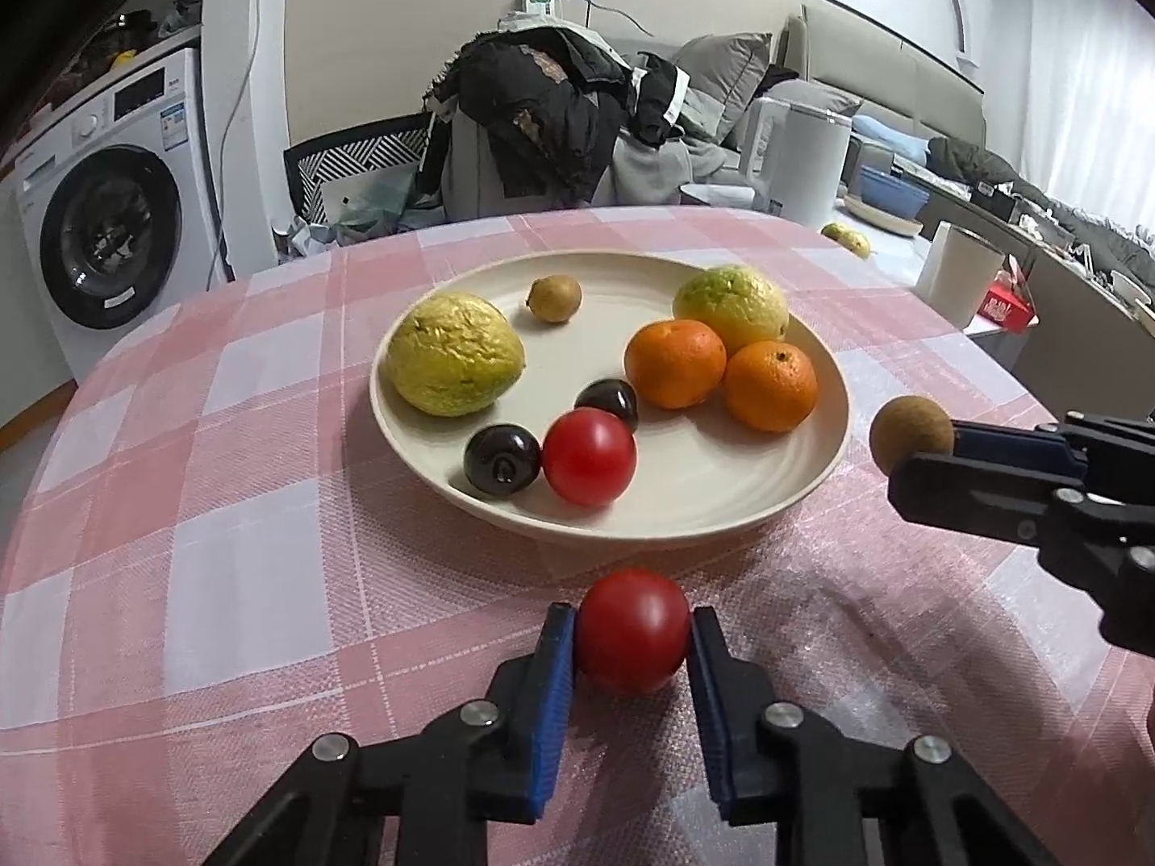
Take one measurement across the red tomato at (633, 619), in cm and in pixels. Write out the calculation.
Real size ≈ 3.6 cm
Edge pixels: (624, 693), (640, 568)
Apparent size = √((640 − 624)² + (693 − 568)²) = 126 px
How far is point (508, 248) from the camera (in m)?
0.379
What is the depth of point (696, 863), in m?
0.117
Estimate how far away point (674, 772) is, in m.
0.137
